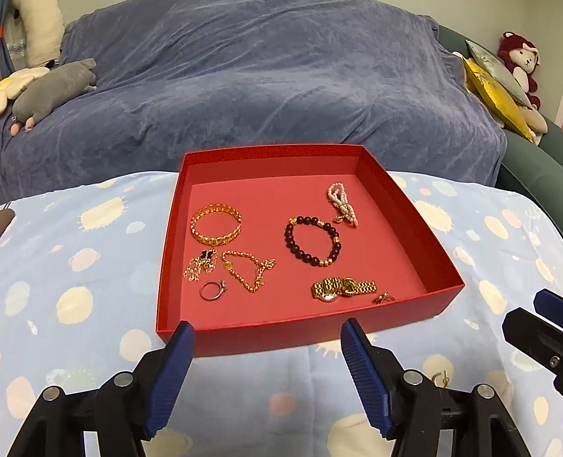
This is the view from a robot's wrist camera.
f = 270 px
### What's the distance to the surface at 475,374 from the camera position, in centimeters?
The surface at 475,374 appears at a camera distance of 17.3 cm.

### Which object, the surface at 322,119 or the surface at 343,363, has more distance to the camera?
Out of the surface at 322,119 and the surface at 343,363, the one further from the camera is the surface at 322,119.

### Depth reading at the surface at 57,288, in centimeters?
Looking through the camera, the surface at 57,288 is about 20.8 cm away.

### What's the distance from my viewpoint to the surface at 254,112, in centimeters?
The surface at 254,112 is at a depth of 72.5 cm.

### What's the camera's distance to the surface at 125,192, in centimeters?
The surface at 125,192 sits 32.7 cm from the camera.

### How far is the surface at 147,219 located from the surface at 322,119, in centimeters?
distance from the surface at 147,219 to the surface at 322,119 is roughly 62.3 cm

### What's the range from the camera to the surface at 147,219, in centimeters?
Seen from the camera, the surface at 147,219 lies at a depth of 29.3 cm.

